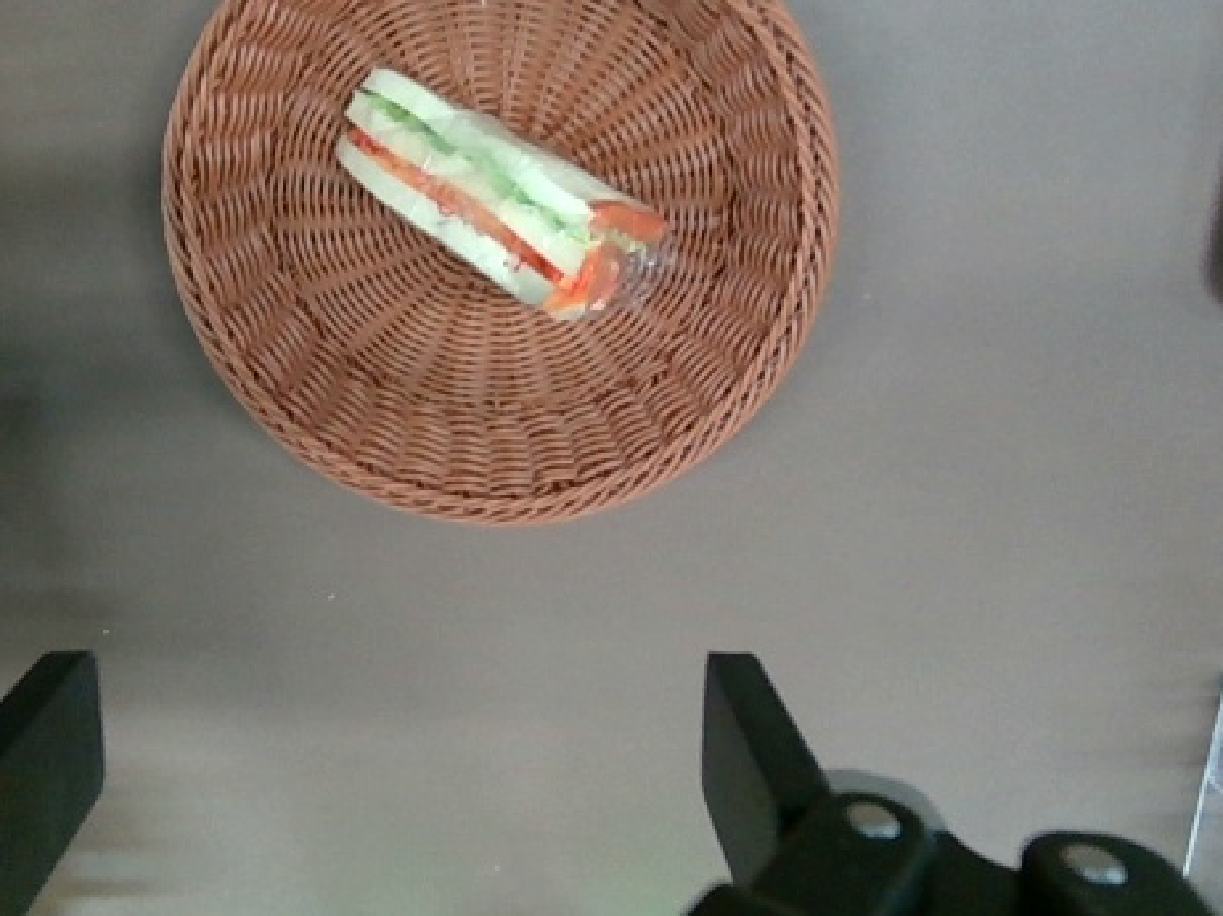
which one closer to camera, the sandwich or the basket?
sandwich
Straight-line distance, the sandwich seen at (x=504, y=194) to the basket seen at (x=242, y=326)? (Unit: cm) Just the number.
15.6
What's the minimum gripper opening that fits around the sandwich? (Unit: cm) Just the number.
5.2
